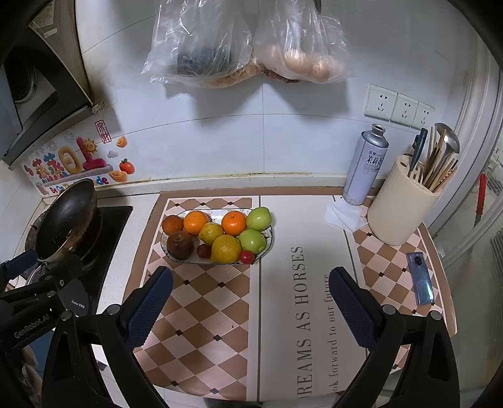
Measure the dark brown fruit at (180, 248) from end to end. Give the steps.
Real span: about 6.5 cm
Edges: (180, 231), (180, 260)
Apparent span = 260 - 231 = 29 px
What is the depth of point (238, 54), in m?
0.259
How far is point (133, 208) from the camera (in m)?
0.568
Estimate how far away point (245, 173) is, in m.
0.568
